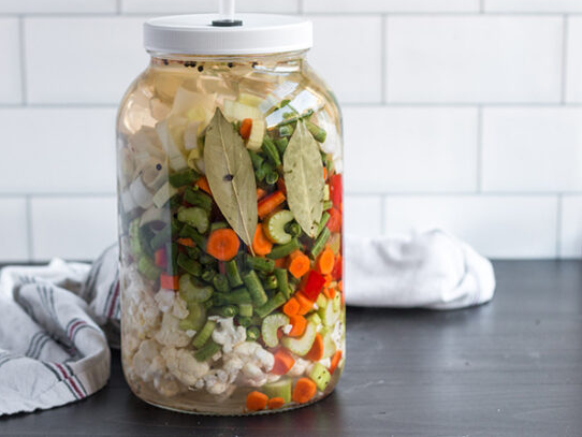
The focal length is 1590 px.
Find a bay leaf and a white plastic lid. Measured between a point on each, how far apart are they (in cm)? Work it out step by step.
Bay leaf: at (231, 176), depth ≈ 104.2 cm
White plastic lid: at (228, 34), depth ≈ 102.9 cm
Offset in the image plane ≈ 9.2 cm
Depth offset = 104.2 − 102.9 = 1.3 cm
Distance = √(offset in the image plane² + depth offset²) = √(9.2² + 1.3²) = 9.3 cm
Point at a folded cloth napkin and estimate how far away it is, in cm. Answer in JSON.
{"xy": [416, 272], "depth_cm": 134.2}
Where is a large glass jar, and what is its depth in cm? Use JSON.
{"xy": [230, 224], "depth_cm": 104.8}
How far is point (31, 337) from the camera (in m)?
1.225
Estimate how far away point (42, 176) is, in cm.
149.3
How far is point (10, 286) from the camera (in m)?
1.326
